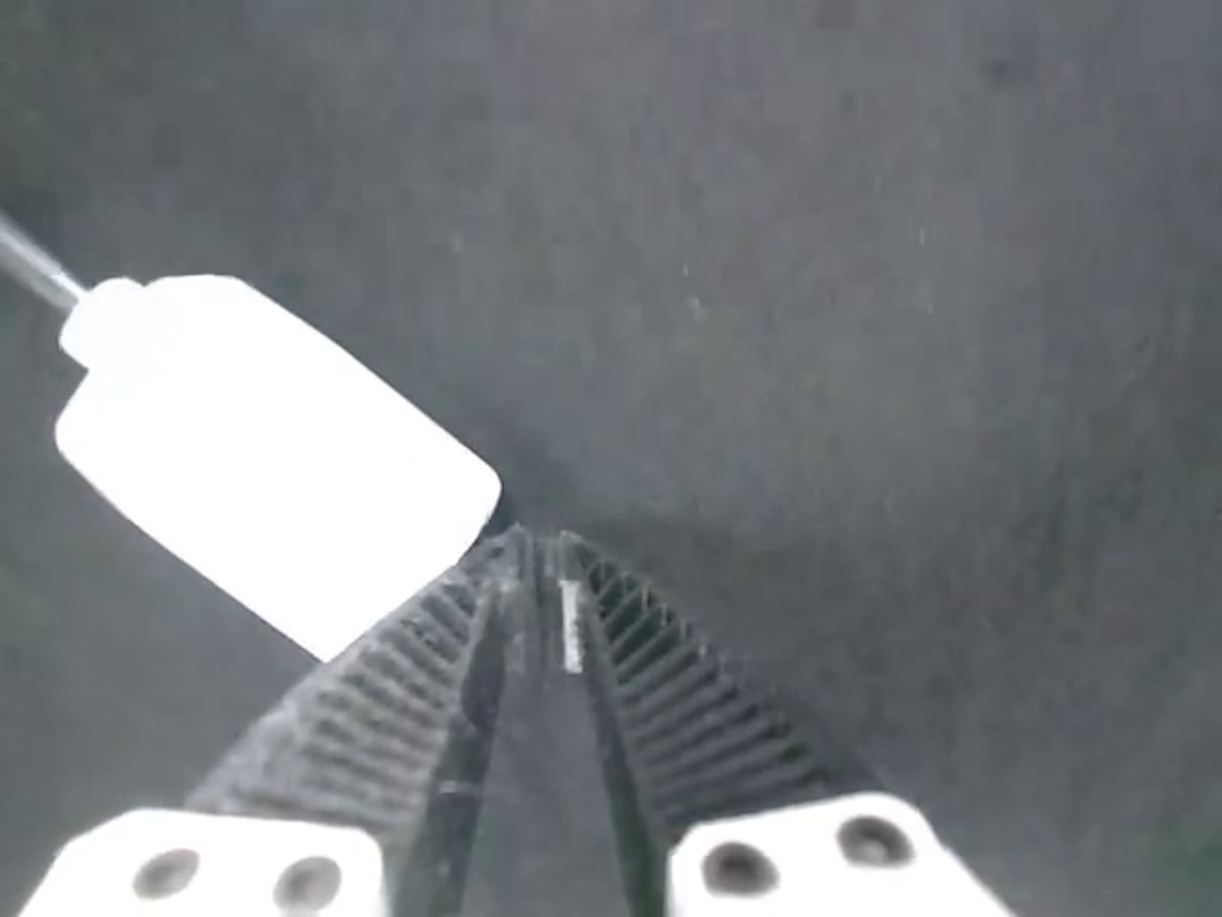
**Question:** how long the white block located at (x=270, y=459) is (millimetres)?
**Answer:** 60 mm.

